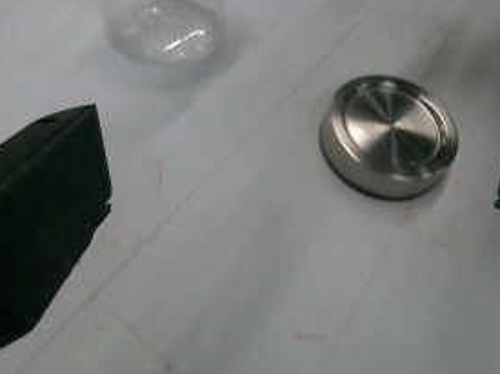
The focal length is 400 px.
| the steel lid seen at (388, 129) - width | 0.07 m. |
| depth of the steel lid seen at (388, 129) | 0.21 m. |
